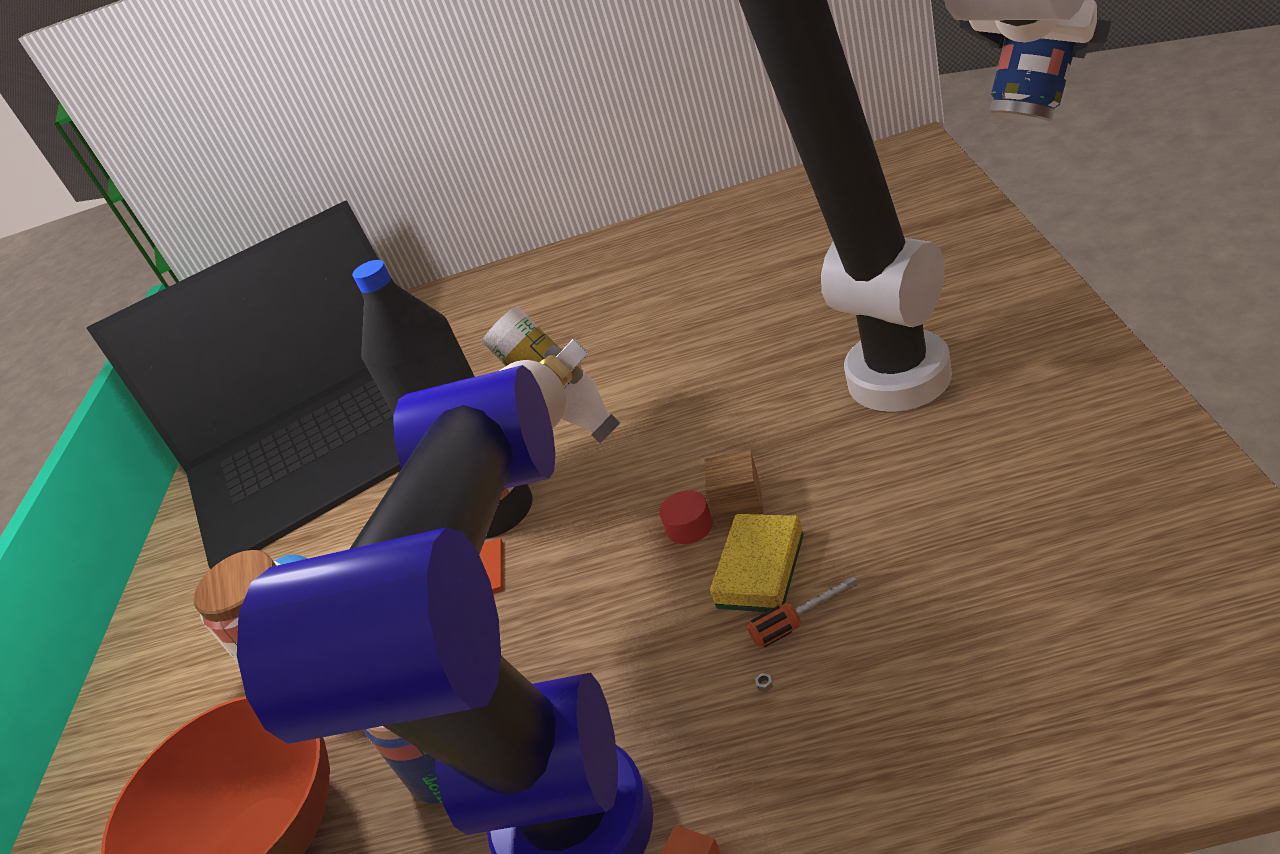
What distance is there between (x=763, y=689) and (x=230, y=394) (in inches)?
33.67

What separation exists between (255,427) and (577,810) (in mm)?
861

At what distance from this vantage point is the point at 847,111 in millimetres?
823

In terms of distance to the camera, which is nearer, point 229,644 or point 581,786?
point 581,786

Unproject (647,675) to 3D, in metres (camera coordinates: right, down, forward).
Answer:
(0.006, 0.213, 0.862)

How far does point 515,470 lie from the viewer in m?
0.78

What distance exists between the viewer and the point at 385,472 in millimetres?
1192

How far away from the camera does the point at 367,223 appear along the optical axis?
4.947 ft

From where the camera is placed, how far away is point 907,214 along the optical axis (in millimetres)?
1317

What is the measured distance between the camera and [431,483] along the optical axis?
24.78 inches

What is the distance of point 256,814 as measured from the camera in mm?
863

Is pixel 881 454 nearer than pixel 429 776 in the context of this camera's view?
No

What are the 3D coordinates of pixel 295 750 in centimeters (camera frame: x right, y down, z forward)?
(-30.1, 28.2, 87.6)

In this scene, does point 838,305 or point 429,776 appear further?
point 838,305

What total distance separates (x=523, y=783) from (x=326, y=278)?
2.869 feet

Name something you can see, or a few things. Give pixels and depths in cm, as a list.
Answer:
- sponge (757, 562): 88.9 cm
- block (733, 486): 94.6 cm

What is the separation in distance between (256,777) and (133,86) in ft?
3.18

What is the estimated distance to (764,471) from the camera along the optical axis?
3.335 feet
